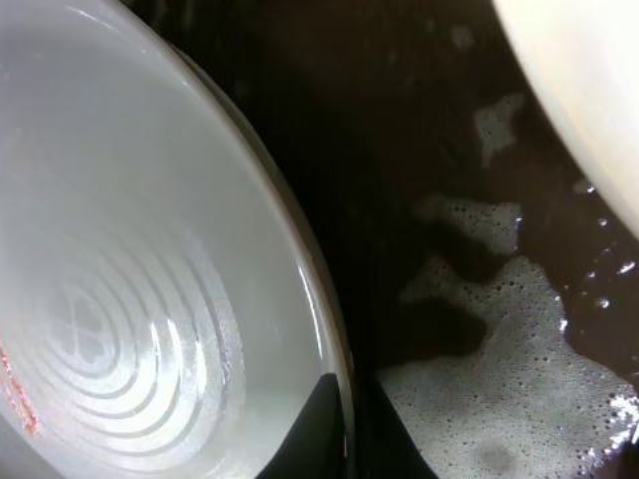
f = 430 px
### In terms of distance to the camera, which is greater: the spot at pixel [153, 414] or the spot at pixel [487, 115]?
the spot at pixel [153, 414]

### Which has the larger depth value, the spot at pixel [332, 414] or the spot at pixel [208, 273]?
the spot at pixel [208, 273]

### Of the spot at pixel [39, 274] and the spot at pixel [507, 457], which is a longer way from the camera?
the spot at pixel [39, 274]

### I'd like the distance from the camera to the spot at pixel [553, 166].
7.0 cm

